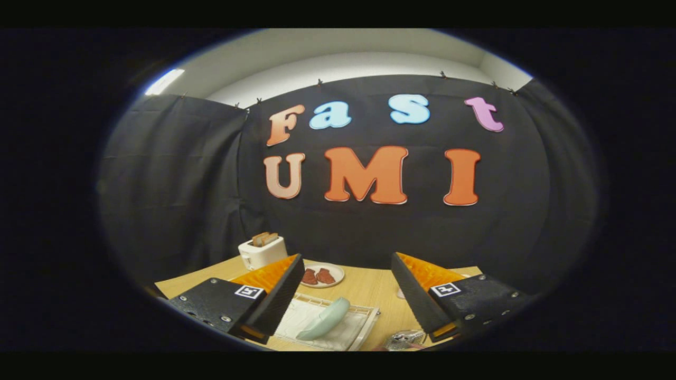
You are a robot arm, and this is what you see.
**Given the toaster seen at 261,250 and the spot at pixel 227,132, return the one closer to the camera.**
the toaster seen at 261,250

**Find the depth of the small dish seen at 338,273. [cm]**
approximately 62.5 cm

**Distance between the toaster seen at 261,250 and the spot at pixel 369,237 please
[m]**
approximately 0.433 m

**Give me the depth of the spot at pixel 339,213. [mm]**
approximately 743 mm

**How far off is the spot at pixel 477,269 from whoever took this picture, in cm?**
approximately 49.2 cm

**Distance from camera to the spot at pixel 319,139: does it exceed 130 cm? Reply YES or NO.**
NO

